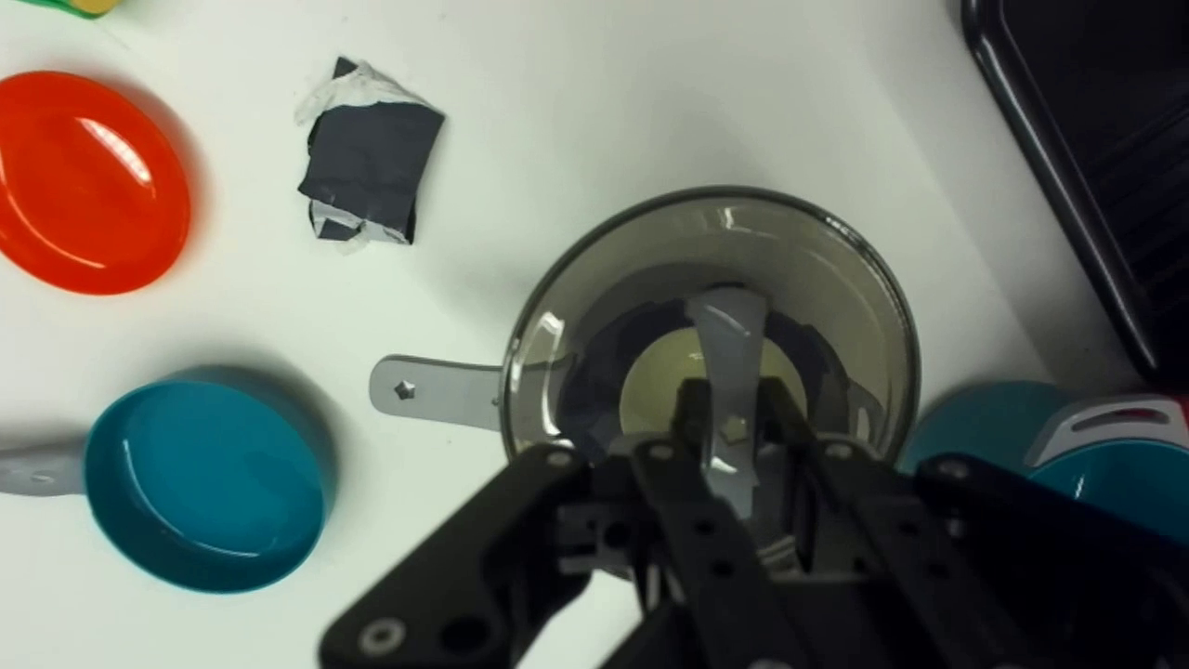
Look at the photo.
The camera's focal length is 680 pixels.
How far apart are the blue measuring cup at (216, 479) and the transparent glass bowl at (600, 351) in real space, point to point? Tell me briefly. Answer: Looks like 26.3 centimetres.
